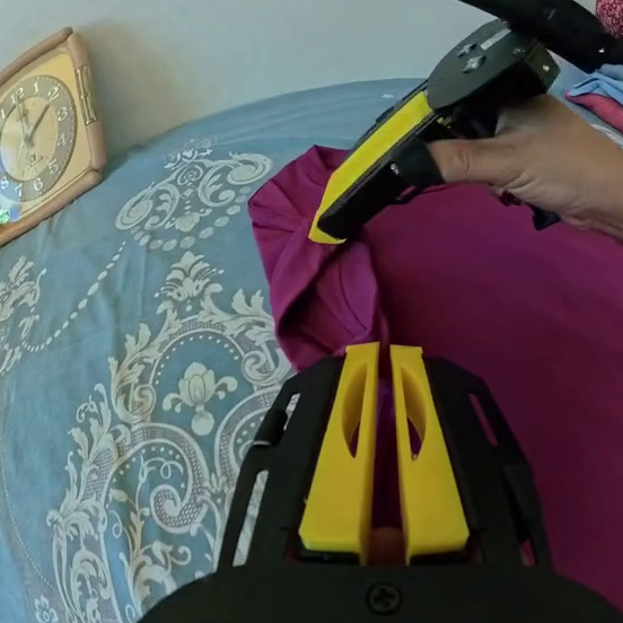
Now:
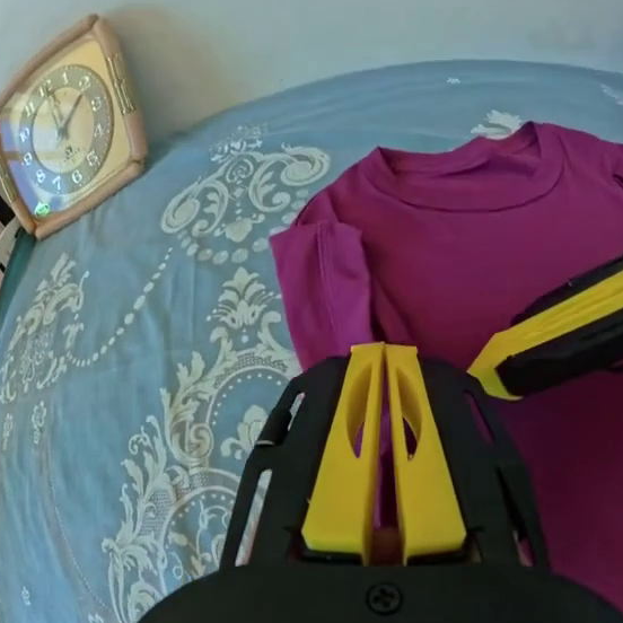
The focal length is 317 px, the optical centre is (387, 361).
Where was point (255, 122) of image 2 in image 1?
[206, 135]
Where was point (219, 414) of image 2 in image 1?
[162, 374]
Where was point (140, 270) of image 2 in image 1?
[95, 263]
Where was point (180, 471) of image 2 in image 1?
[123, 429]
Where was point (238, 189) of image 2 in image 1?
[188, 189]
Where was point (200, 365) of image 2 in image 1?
[146, 334]
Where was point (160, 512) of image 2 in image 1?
[102, 473]
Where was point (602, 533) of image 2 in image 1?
[539, 458]
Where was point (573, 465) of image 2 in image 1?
[498, 394]
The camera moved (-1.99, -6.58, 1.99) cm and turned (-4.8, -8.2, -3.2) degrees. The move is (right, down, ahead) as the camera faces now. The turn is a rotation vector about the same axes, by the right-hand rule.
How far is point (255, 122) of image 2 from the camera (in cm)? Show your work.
In image 1: (206, 135)
Lens distortion: too large to triangulate
Depth ≈ 45.6 cm
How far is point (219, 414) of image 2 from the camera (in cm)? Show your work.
In image 1: (162, 374)
Lens distortion: too large to triangulate
Depth ≈ 24.8 cm
